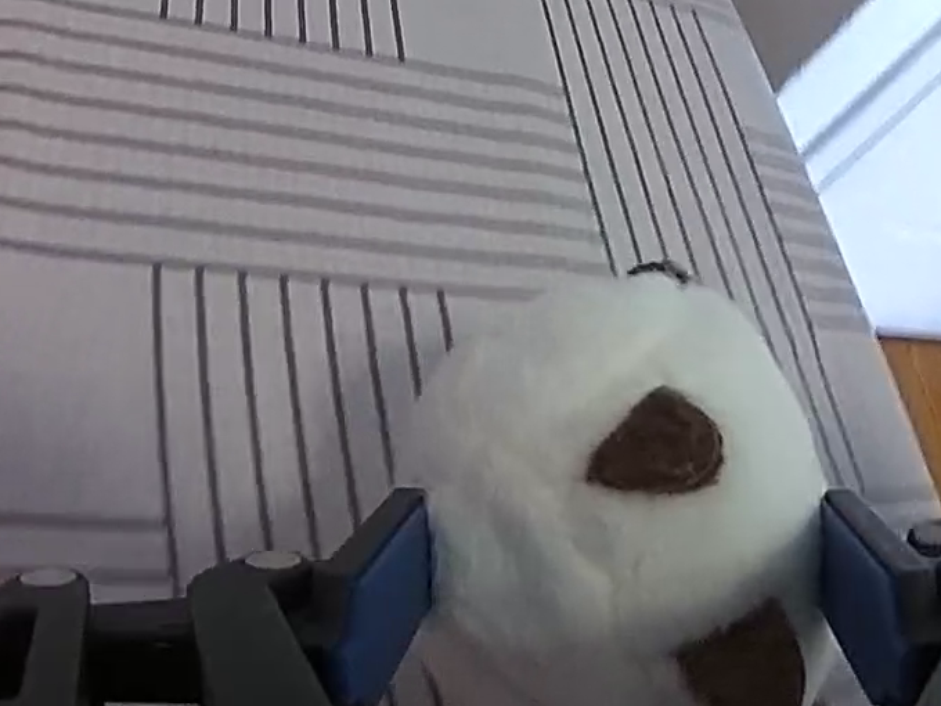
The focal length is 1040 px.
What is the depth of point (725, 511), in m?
0.137
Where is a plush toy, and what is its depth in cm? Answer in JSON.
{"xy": [610, 514], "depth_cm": 13.5}
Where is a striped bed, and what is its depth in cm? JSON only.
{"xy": [87, 141], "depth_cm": 21.5}
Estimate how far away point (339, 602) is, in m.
0.107
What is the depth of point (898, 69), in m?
0.906
